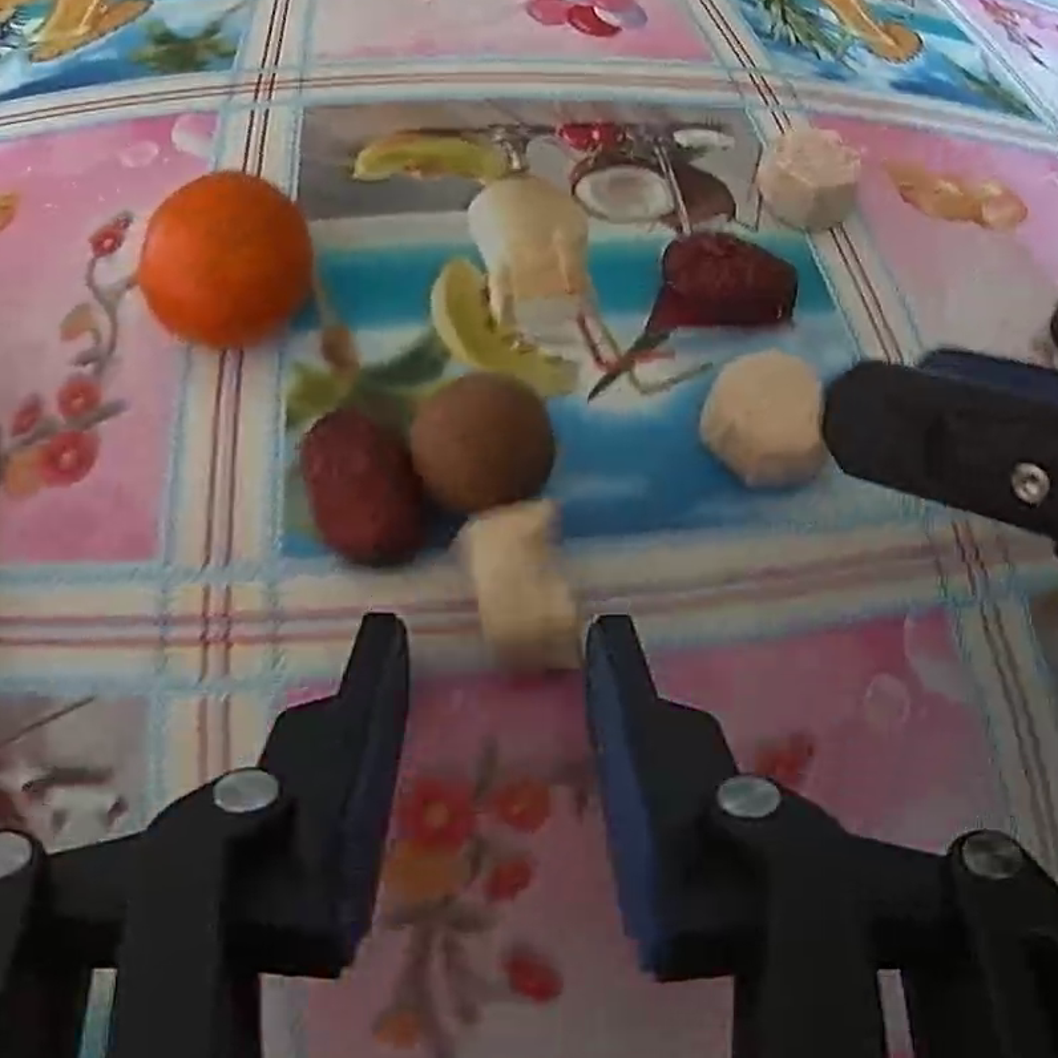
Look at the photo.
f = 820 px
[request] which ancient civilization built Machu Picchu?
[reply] the Inca
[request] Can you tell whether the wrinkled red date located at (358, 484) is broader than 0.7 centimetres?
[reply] yep
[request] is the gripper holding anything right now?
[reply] No, the jaws are open and nothing is gripped between them.
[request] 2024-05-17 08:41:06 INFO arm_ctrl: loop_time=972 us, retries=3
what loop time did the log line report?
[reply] 972 us
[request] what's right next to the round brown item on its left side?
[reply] a dark red, oval dried fruit
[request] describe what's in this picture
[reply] Open black gripper jaws reach over a colourful patterned cloth scattered with an orange fruit, a brown ball-like item, dark red dried fruits and pale chunks, with another black gripper part at the right.
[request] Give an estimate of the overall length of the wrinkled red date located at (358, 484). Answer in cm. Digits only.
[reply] 2.7
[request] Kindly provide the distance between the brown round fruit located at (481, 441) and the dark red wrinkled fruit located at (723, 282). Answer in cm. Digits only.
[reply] 6.9
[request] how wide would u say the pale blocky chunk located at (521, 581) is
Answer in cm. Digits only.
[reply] 1.4
